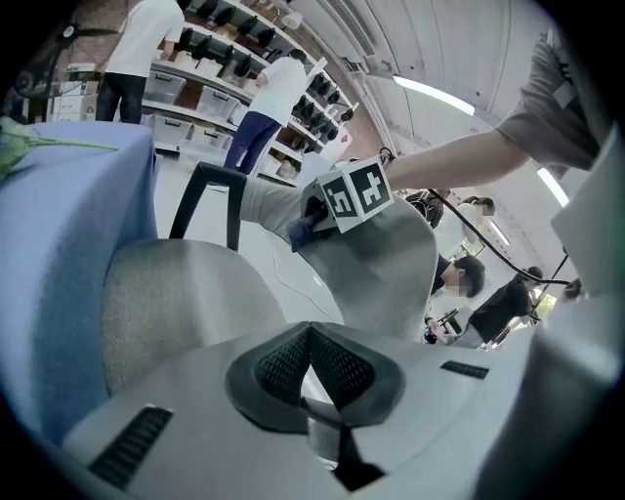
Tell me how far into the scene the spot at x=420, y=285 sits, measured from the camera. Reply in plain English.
It's roughly 8.5 inches from the lens.
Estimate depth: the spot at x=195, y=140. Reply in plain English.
It's about 47.3 inches away.
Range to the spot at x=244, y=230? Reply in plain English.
Approximately 46.0 inches.
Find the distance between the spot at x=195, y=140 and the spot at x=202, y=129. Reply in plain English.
It comes to 5.9 inches.
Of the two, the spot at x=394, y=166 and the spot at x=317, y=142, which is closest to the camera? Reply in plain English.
The spot at x=394, y=166 is closer.
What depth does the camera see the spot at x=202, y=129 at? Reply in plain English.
45.2 inches from the camera.
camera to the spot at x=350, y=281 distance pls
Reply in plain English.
Maybe 12.6 inches.
